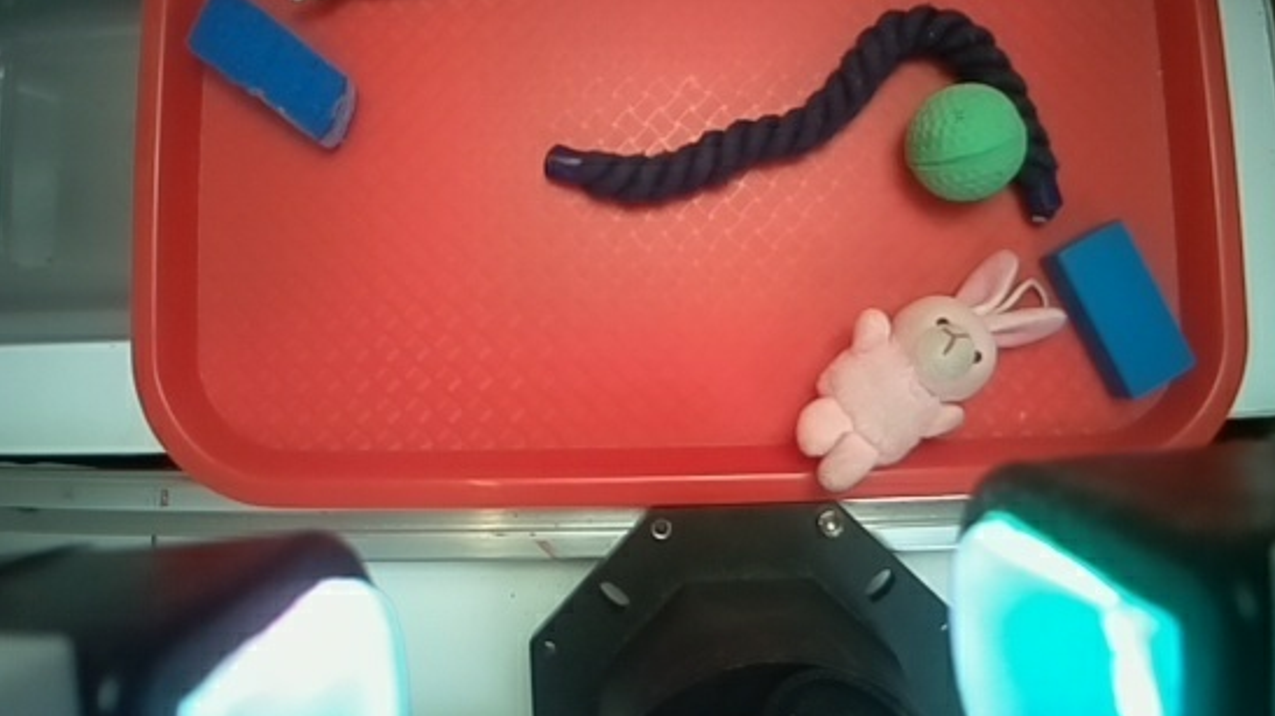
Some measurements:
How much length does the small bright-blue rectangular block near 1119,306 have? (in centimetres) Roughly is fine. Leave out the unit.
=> 6
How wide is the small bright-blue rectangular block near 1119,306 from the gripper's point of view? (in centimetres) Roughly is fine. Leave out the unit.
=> 3
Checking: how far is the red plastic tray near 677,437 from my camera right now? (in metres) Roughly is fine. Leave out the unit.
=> 0.29
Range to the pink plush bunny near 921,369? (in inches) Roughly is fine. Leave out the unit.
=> 10
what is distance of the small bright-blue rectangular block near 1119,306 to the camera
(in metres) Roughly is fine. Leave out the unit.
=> 0.28
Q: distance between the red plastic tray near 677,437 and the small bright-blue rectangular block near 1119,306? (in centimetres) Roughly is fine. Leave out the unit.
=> 17
